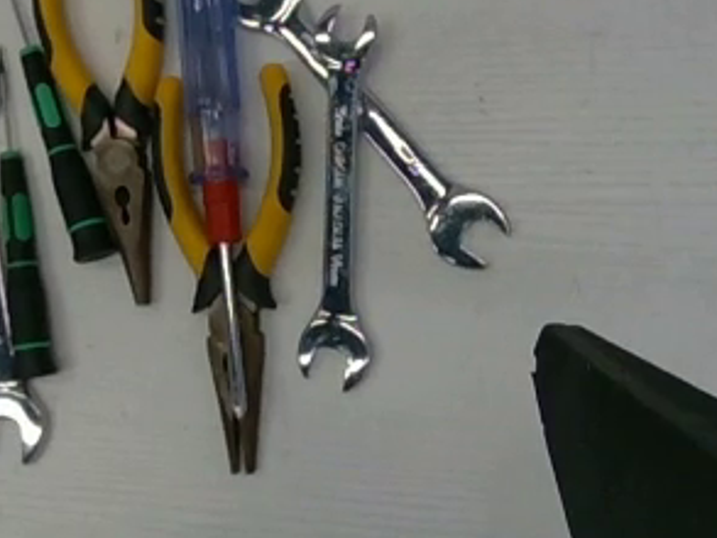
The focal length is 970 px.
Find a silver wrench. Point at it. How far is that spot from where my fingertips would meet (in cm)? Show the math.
Where the fingertips would meet: at (241, 353), depth ≈ 14.9 cm
Silver wrench: at (331, 328), depth ≈ 38.0 cm
Ahead = object depth - fingertip depth = 38.0 - 14.9 = 23.1 cm
Right of the fingertips ≈ 3.2 cm
Down from the fingertips ≈ 2.7 cm
Total distance = √(ahead² + right² + down²) = √(23.1² + 3.2² + 2.7²) = 23.5 cm
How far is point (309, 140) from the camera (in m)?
0.391
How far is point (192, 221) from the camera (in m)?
0.394
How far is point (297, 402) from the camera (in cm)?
38.5
